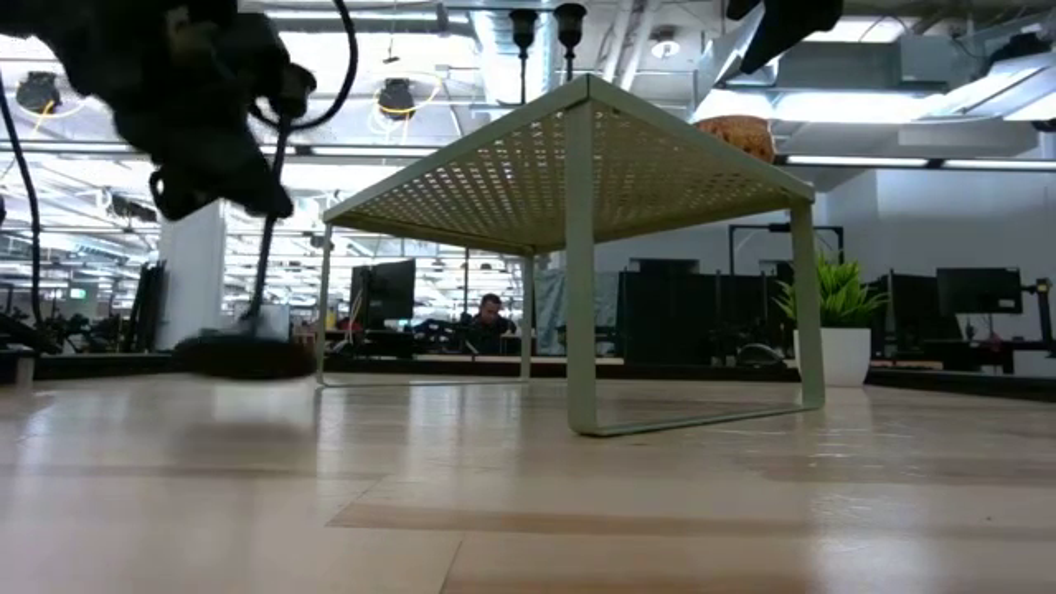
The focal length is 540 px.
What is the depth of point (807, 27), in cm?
43.8
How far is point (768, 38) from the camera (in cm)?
44.6
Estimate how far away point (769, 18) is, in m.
0.449
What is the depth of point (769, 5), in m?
0.452
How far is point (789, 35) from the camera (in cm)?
44.0
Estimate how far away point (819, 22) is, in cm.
44.1
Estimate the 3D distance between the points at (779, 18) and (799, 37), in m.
0.022
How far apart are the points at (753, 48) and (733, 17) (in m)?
0.084
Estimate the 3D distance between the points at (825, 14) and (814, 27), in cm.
1.2
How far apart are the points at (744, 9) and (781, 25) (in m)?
0.095
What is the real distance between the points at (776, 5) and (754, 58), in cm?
4.9
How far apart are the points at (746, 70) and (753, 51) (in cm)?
1.6
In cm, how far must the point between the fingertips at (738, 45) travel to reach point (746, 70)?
3.9
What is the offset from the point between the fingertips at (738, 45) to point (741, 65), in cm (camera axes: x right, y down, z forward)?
1.6, 0.0, 3.5
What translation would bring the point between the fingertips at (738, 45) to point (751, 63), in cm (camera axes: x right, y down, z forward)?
2.3, 0.0, 3.2
